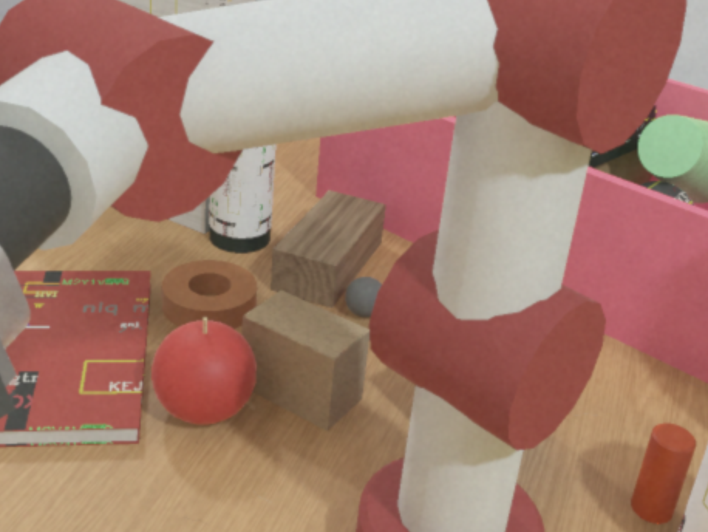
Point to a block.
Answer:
[328, 248]

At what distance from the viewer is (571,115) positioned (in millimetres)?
333

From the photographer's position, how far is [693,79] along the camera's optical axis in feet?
8.722

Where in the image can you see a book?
[76, 362]

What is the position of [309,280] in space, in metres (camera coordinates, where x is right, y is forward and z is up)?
(-0.034, 0.712, -0.011)

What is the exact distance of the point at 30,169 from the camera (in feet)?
0.954

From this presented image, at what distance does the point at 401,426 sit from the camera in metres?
0.609

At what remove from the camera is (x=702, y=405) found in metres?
0.657

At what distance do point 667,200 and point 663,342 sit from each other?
0.108 m

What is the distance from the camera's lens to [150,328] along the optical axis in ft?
2.209

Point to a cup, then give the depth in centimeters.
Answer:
[693, 156], 77.3 centimeters

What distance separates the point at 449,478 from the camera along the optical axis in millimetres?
454

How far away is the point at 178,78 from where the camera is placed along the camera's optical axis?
33.8 centimetres

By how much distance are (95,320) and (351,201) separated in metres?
0.242

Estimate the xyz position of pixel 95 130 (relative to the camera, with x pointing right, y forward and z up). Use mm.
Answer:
(-87, 311, 46)

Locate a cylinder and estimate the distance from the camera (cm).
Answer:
[662, 472], 53.8 cm
